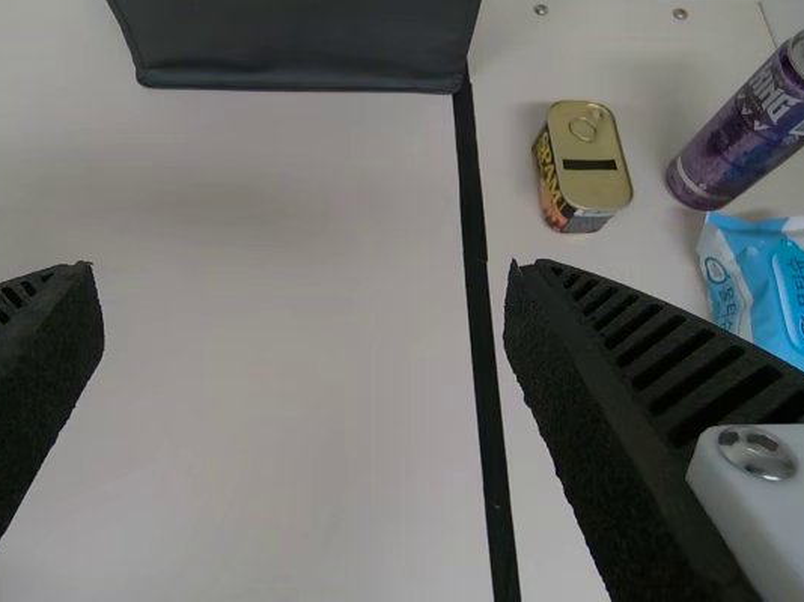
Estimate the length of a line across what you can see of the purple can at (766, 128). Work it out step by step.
Real span ≈ 5.6 cm
Opposite edges: (735, 96), (792, 154)
Span in pixels = √((792 - 735)² + (154 - 96)²) = 81 px
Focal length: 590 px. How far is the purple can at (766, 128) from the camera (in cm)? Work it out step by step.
Depth = focal length × real span / span in pixels = 590 × 5.6 / 81 = 40.8 cm
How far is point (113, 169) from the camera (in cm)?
50.2
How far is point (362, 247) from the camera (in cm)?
47.5
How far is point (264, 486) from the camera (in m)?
0.400
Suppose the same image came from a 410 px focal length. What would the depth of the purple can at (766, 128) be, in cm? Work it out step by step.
Depth = focal length × real span / span in pixels = 410 × 5.6 / 81 = 28.3 cm
